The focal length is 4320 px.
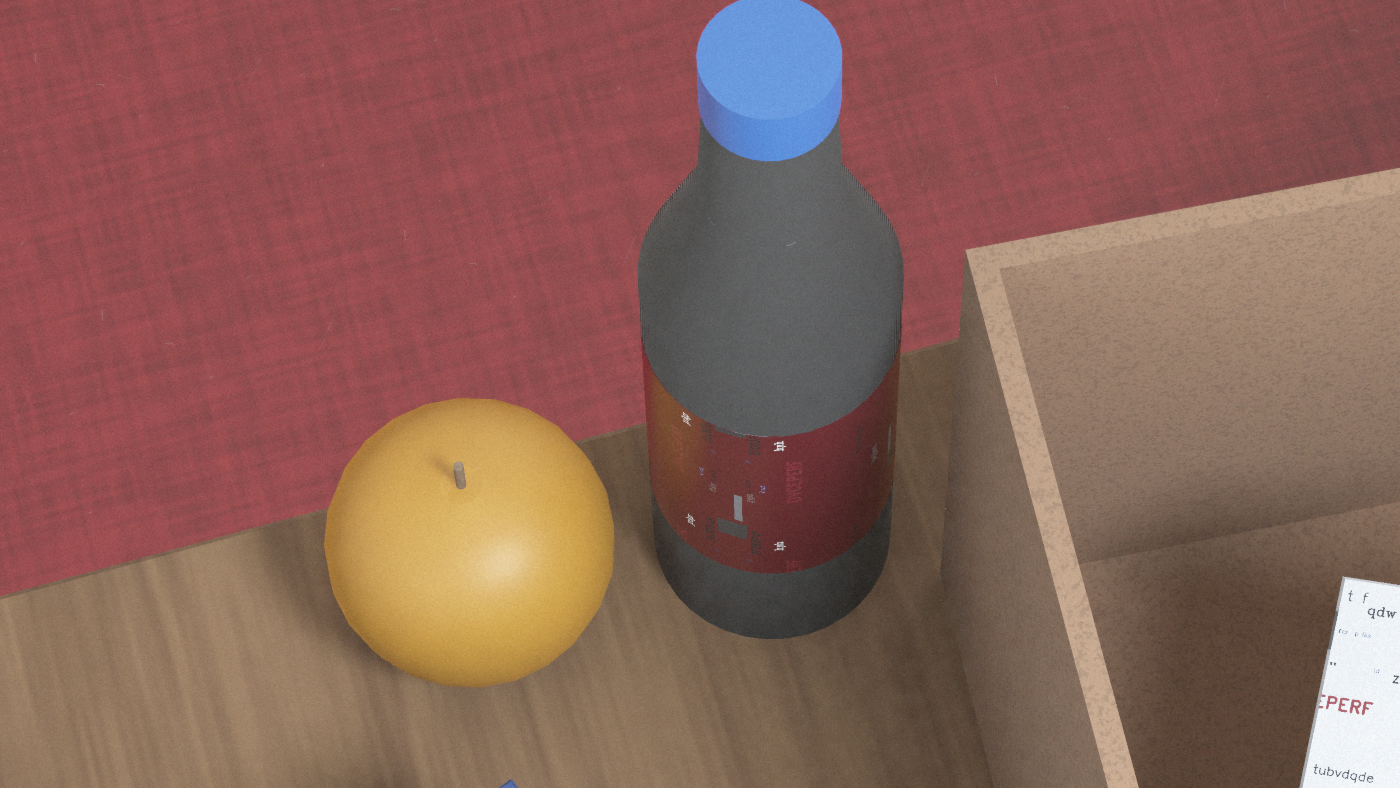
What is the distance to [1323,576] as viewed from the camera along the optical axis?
42.62 inches

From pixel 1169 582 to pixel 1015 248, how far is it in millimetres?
173

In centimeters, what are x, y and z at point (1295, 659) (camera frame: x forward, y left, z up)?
(107.3, -14.8, -6.6)

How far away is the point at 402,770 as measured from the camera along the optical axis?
1.067 meters

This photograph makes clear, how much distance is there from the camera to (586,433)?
206.6 centimetres

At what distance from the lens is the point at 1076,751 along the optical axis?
914mm

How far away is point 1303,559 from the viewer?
108.5 cm

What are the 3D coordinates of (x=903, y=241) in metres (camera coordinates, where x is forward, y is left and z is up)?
(2.110, -0.100, 0.075)

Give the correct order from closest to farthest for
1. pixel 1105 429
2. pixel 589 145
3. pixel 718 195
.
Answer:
1. pixel 718 195
2. pixel 1105 429
3. pixel 589 145

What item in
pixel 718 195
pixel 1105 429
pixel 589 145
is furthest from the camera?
pixel 589 145

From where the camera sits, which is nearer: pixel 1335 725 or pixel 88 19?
pixel 1335 725

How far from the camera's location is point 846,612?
1.082 meters

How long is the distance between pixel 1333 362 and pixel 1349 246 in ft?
0.189

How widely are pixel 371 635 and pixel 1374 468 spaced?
0.251m

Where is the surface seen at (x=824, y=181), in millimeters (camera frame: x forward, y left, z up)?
(915, -26, 45)

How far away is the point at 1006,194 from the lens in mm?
2121

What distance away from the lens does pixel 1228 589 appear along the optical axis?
42.58 inches

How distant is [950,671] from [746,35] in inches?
9.46

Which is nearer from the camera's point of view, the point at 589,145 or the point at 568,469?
the point at 568,469

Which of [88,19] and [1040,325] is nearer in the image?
[1040,325]

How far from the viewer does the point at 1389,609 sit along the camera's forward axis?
0.945m

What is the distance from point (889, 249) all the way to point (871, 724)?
157mm

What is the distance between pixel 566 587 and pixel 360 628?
0.052m
